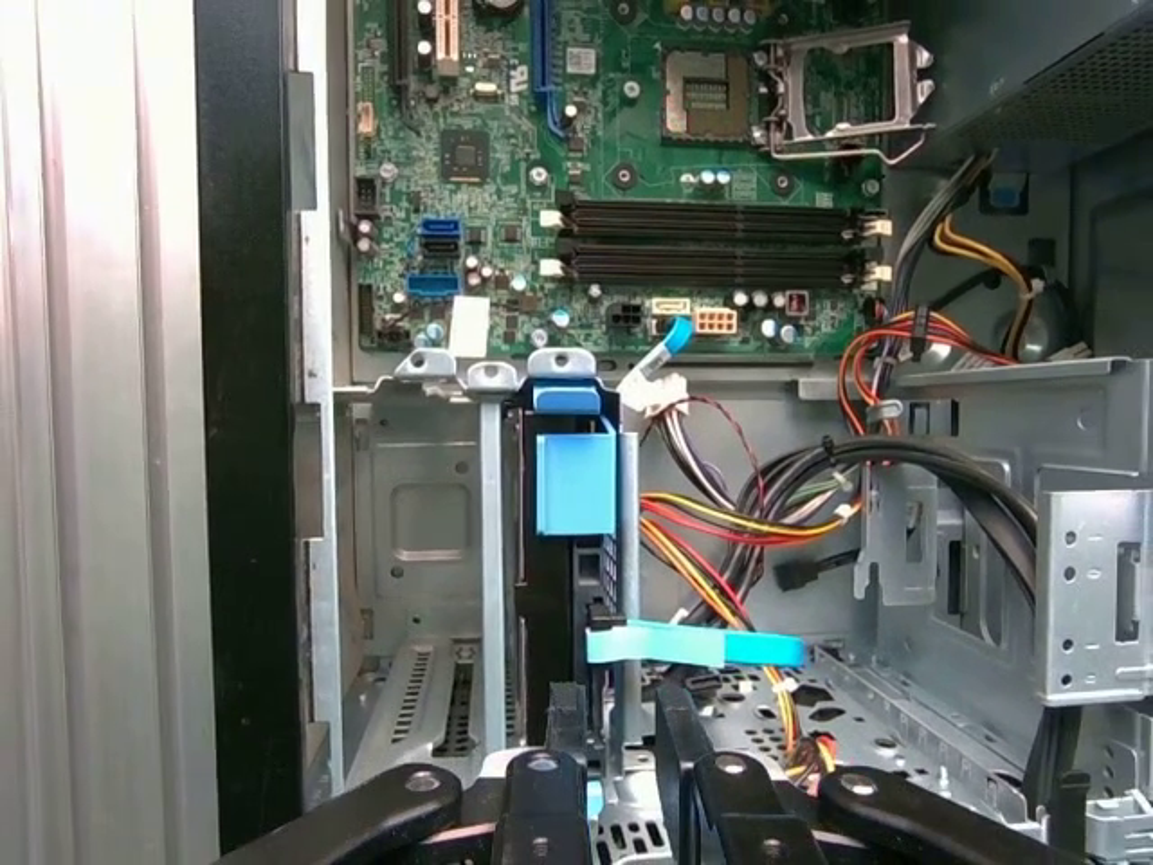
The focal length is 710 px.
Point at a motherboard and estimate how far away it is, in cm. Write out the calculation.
Position in the image: (566, 181)
Edge pixels: (354, 181), (881, 181)
Size in the image = 881 - 354 = 527 px
True size: about 24.1 cm
Depth = focal length * true size / size in the image = 710 * 24.1 / 527 = 32.5 cm
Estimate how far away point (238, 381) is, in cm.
15.7
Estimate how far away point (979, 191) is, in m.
0.349
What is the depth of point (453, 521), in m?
0.334
